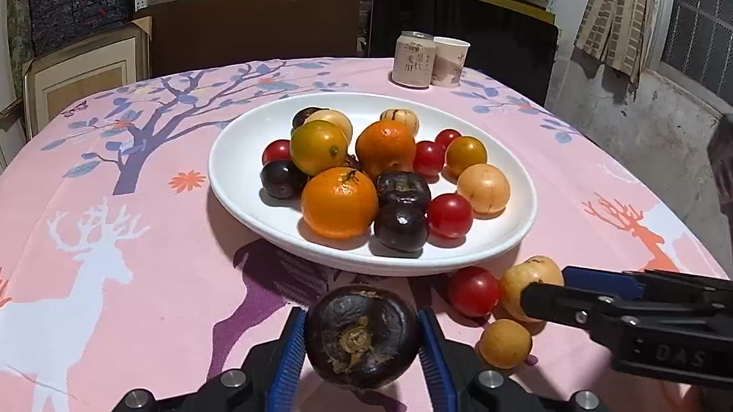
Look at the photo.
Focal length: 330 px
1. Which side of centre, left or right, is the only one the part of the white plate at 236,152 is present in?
left
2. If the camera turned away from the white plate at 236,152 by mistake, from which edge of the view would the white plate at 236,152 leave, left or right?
left
